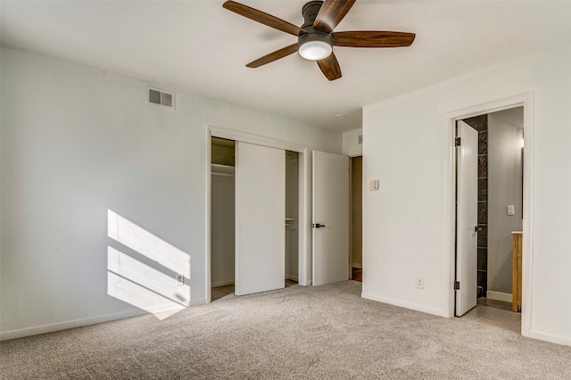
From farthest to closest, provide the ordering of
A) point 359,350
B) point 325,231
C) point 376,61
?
point 325,231
point 376,61
point 359,350

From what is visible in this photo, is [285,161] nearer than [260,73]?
No

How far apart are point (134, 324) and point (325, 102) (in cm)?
323

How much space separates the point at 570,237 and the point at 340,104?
8.82ft

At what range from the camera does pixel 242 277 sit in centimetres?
426

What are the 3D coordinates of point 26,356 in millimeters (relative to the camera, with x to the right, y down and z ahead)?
(-1914, 1229, 2410)

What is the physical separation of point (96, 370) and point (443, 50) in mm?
3623

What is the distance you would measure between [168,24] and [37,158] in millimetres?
1684

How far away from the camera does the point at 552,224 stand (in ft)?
8.91

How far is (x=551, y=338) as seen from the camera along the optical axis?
8.79 ft

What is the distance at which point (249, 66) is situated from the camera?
8.98 feet

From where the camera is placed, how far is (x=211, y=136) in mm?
4109

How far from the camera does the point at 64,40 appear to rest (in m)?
2.69

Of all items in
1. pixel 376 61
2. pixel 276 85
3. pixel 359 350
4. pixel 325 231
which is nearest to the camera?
pixel 359 350

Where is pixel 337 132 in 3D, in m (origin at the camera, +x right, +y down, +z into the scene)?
(0.89, -0.98, 5.54)

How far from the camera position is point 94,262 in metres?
3.12

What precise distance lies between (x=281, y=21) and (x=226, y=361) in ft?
7.64

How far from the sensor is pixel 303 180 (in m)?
4.98

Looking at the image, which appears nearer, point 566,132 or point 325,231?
point 566,132

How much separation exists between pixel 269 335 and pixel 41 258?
6.93 feet

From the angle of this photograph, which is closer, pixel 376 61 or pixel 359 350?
pixel 359 350

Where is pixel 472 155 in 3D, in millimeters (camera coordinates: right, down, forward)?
(2137, -393, 3732)

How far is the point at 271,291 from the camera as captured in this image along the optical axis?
4496 millimetres
